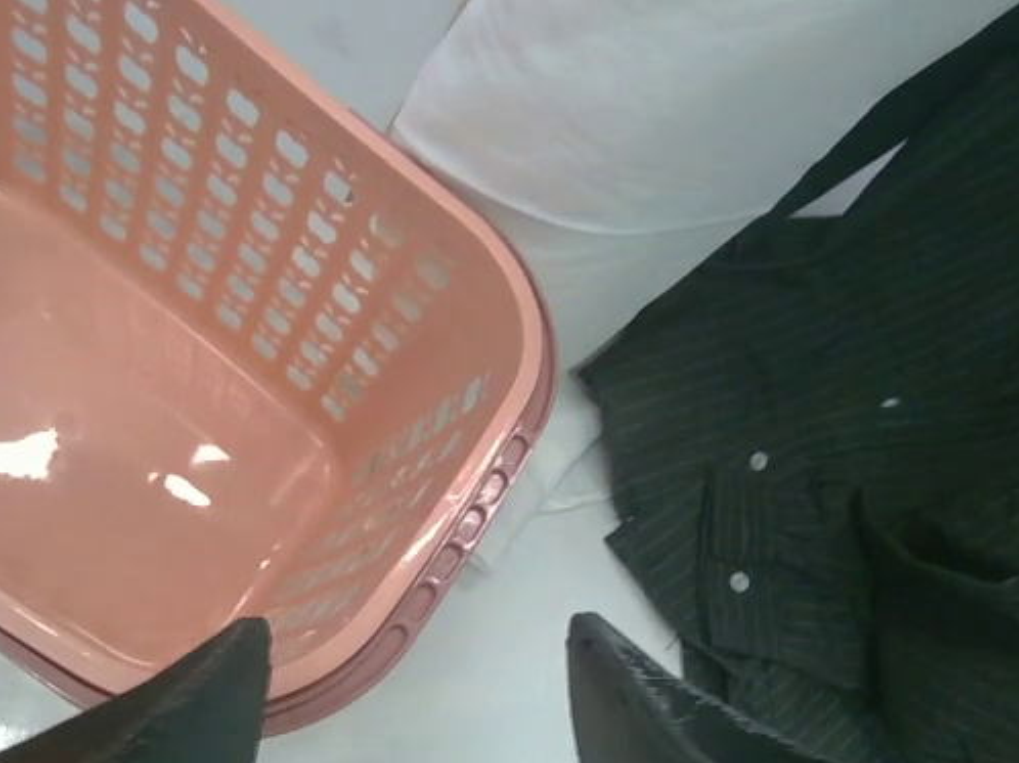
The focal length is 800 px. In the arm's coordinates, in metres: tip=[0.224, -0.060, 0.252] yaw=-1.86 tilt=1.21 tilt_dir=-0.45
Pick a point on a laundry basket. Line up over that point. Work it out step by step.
Laundry basket: pixel (166, 365)
Where the gripper would land: (327, 671)
Error right in the picture ~ -0.045 m
Error up in the picture ~ 0.166 m
Picture right, in the arm's axes = (cos(yaw), sin(yaw)) = (cos(-1.86), sin(-1.86)) = (-0.285, -0.958)
Picture up, in the arm's axes = (-sin(yaw), cos(yaw)) = (0.958, -0.285)
Move = error right * picture right + error up * picture up = -0.045 * (-0.285, -0.958) + 0.166 * (0.958, -0.285) = (0.172, -0.004) m
New position = tip + move = (0.224, -0.060) + (0.172, -0.004) = (0.396, -0.064) m
Distance to move = sqrt(0.172**2 + (-0.004)**2) = 0.172 m
Already lined up (within 0.02 m)? 0.172 >= 0.02, so no
